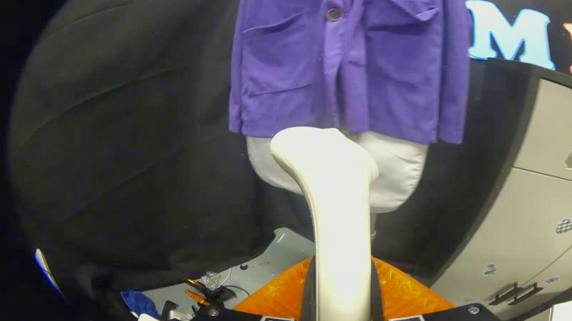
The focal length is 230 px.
- If I'm looking through this camera, how far away is the purple shirt at 350,32?
- 22.8cm.
- Work out which of pixel 397,315 and the steamer at 336,216 is closer to the camera.
- Pixel 397,315.
- If I'm looking through this camera, how far away is pixel 333,261?
- 10.6cm.
- Pixel 381,200 and pixel 447,67: which of them is farther from the lens?
- Pixel 381,200.
- Tell me if pixel 248,254 is farther away than pixel 495,160.
- Yep.
